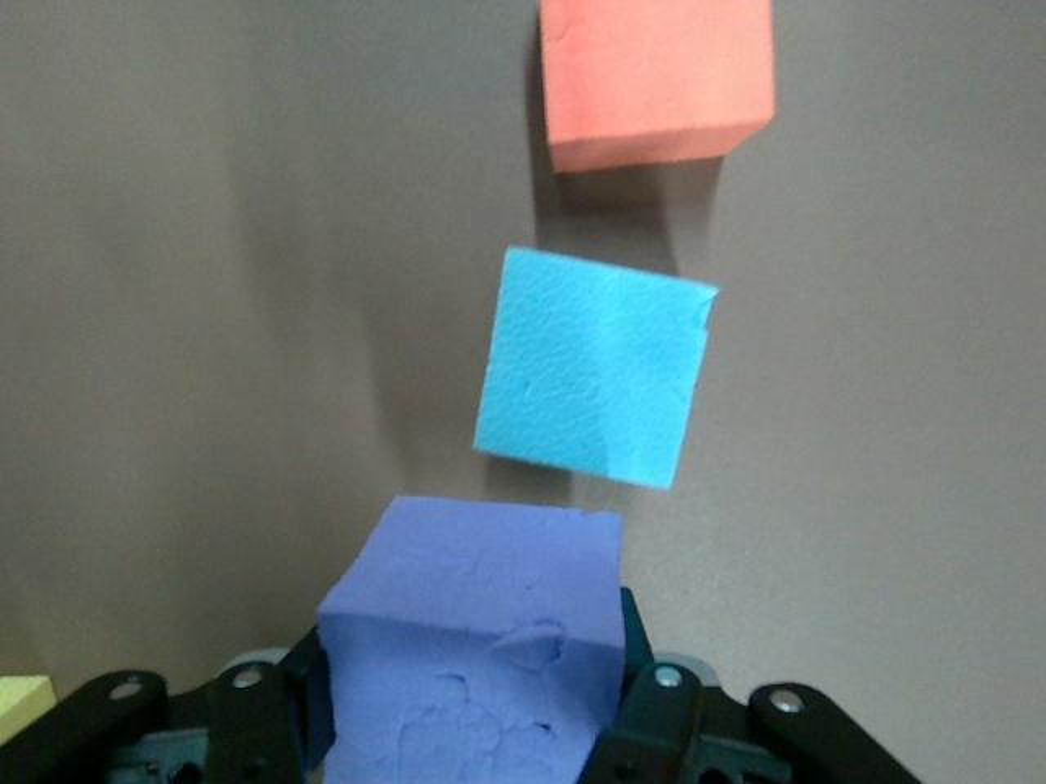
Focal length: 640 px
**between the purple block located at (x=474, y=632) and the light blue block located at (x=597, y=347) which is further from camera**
light blue block

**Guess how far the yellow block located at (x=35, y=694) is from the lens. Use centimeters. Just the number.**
27.7

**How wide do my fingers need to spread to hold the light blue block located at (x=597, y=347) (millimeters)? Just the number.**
57

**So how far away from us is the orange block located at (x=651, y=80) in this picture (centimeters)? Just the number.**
16.3

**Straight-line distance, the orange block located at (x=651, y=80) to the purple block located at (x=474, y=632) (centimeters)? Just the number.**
14.0

